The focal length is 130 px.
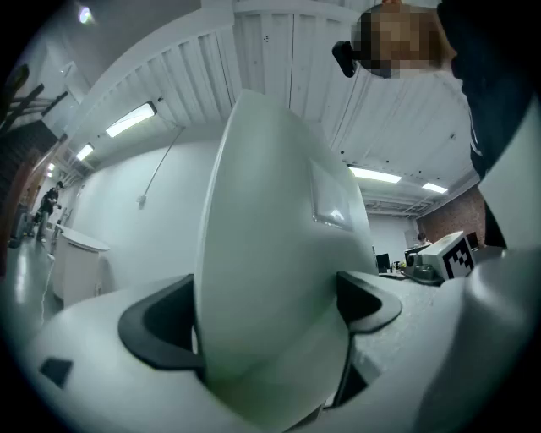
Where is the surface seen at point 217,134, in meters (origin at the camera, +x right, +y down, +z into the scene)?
(-0.690, -1.035, 1.418)

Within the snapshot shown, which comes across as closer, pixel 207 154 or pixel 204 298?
pixel 204 298

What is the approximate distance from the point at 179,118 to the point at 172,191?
4.229ft

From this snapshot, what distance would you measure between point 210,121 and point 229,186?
2140 mm

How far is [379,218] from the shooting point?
3.711 metres

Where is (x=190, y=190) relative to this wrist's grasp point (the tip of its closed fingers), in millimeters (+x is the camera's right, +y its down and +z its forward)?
(-765, -282, 963)

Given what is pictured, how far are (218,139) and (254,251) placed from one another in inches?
67.68

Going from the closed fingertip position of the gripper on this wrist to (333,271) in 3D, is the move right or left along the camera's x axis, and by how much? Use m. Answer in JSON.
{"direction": "right", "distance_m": 0.053}

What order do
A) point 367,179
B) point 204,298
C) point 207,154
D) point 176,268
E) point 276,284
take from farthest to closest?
point 367,179
point 207,154
point 176,268
point 276,284
point 204,298

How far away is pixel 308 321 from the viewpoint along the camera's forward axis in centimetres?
9.0

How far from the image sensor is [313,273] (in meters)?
0.102

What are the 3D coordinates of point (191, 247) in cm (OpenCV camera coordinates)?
(-60.9, 24.8, 86.8)

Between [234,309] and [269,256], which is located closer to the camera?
[234,309]

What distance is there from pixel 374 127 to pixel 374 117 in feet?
0.629

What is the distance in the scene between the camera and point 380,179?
1.970m

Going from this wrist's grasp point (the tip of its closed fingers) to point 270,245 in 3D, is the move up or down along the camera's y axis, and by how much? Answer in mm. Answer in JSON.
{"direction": "up", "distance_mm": 31}

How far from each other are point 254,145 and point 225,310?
5.14 inches

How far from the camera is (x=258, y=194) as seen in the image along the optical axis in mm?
98

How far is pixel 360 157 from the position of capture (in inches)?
80.93

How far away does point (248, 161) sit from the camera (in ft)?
0.331

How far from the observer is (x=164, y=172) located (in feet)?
3.874

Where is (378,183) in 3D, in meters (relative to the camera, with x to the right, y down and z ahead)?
(2.714, -0.789, 2.632)

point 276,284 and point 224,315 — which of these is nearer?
point 224,315

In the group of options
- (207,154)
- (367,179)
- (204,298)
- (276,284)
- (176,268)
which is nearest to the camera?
(204,298)

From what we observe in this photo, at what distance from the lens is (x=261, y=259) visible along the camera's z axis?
3.36 inches

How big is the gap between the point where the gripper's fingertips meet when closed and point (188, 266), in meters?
0.988

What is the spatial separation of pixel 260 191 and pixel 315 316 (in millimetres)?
122
